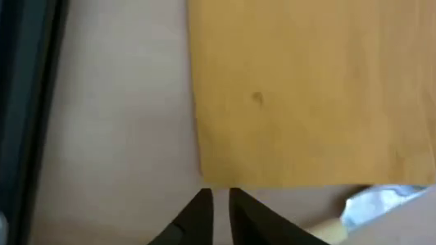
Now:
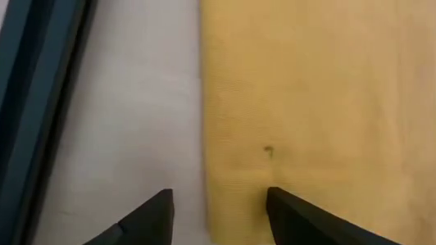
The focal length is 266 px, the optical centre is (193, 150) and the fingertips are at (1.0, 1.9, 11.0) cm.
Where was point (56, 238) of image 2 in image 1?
[60, 187]
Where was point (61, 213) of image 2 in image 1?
[62, 164]
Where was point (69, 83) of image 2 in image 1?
[54, 50]
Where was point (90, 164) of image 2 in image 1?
[84, 118]
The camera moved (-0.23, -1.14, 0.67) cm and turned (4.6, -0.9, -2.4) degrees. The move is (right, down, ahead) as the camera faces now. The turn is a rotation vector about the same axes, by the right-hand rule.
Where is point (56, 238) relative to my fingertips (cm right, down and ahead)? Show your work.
In image 1: (60, 187)
Lens distortion: small
With the camera's turn undone = (60, 187) rotated by (-4.6, 0.9, 2.4) degrees = (62, 203)
Shift in y = 203 − 238 = -35 px
Pixels from centre = 203 − 150 = 53 px
Depth = (focal length × move down − pixels from centre × move ahead) ÷ shift = (266 × (-1.14) − 53 × 0.67) ÷ (-35) = (-303.24 − 35.51) ÷ (-35) = -338.75 ÷ (-35) = 9.7 cm
Right of the camera = (x − centre x) × depth ÷ focal length = (56 − 193) × 9.7 ÷ 266 = -5.0 cm
Down from the camera = (y − centre y) × depth ÷ focal length = (238 − 150) × 9.7 ÷ 266 = 3.2 cm
From the fingertips = (right, down, depth) − fingertips = (-5.0, 3.2, 9.7) − (1.0, 1.9, 11.0) = (-6.0, 1.3, -1.3) cm
Would the fingertips close on that exact spot? no
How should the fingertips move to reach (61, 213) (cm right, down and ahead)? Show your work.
In image 1: (62, 164)
Lens distortion: small
With the camera's turn undone = (62, 164) rotated by (-4.6, 0.9, 2.4) degrees = (65, 180)
Shift in y = 180 − 213 = -33 px
Pixels from centre = 180 − 150 = 30 px
Depth = (focal length × move down − pixels from centre × move ahead) ÷ shift = (266 × (-1.14) − 30 × 0.67) ÷ (-33) = (-303.24 − 20.1) ÷ (-33) = -323.34 ÷ (-33) = 9.8 cm
Right of the camera = (x − centre x) × depth ÷ focal length = (61 − 193) × 9.8 ÷ 266 = -4.9 cm
Down from the camera = (y − centre y) × depth ÷ focal length = (213 − 150) × 9.8 ÷ 266 = 2.3 cm
From the fingertips = (right, down, depth) − fingertips = (-4.9, 2.3, 9.8) − (1.0, 1.9, 11.0) = (-5.9, 0.4, -1.2) cm
Would the fingertips close on that exact spot? no
